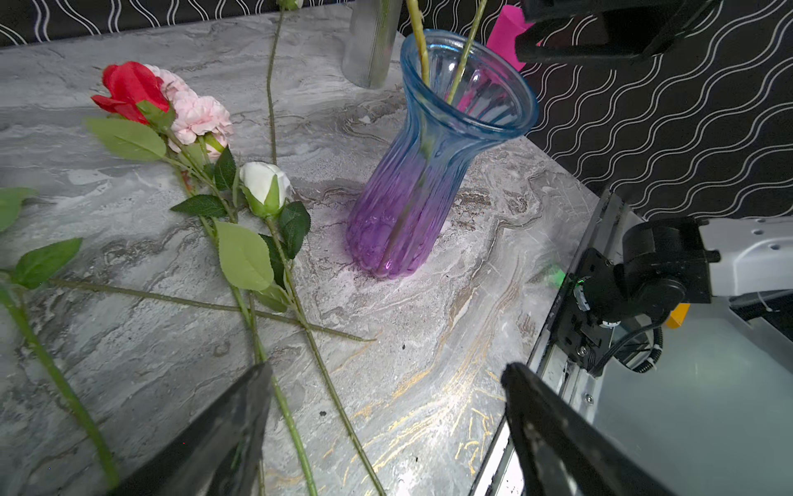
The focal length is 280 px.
Were this image turned on its side clockwise, would the blue-to-purple vase be shown above or below the white flower at 257,172? below
From the camera's view, which side of the blue-to-purple vase faces away from the white flower at 257,172, right or left, so a sideways reach there won't hit the white flower at 257,172? right
